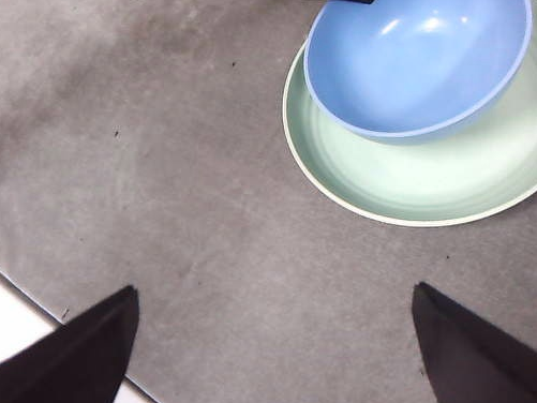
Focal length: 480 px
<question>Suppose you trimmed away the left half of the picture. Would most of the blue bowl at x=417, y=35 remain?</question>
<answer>yes</answer>
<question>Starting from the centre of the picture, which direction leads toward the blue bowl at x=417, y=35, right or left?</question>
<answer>right</answer>
